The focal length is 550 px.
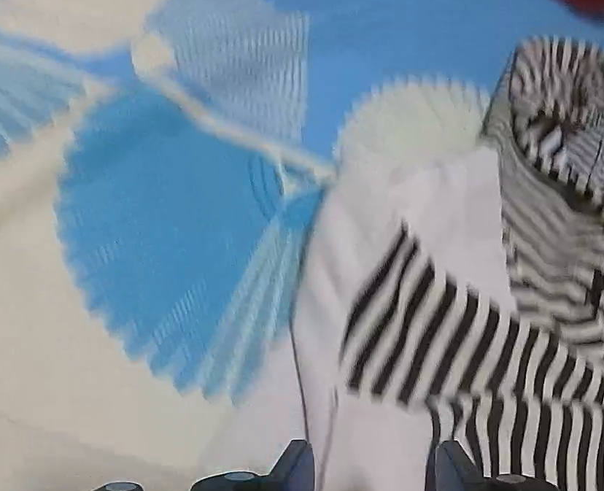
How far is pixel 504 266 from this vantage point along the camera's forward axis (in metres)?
0.34

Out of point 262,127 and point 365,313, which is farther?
point 262,127

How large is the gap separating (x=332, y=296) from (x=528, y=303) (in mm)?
144

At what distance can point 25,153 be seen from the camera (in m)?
0.28

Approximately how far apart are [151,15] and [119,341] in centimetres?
24.3

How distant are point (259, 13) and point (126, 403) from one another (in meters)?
0.30

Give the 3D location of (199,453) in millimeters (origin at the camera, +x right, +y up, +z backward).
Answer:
(-49, -93, -234)

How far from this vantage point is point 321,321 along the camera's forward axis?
0.26 meters

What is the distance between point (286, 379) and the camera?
26.4 cm

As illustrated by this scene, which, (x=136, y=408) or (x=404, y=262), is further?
(x=404, y=262)

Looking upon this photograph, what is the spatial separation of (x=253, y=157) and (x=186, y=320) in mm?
112

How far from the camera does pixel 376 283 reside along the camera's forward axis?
27.5 cm

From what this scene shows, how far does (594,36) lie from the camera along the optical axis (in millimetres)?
586

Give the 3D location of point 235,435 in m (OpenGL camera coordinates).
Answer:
(-0.033, -0.088, -0.243)

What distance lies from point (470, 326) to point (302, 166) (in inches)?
5.49

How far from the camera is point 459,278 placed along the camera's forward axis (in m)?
0.31

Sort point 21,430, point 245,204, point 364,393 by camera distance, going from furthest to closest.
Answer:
point 245,204 > point 364,393 > point 21,430

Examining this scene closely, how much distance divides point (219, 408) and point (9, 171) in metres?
0.18

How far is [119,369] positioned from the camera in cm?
24.3

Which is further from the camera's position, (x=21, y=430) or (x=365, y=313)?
(x=365, y=313)

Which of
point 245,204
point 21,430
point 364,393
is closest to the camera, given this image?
point 21,430

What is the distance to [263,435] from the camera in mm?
247

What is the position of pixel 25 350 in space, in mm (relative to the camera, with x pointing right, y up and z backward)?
(-134, -45, -234)
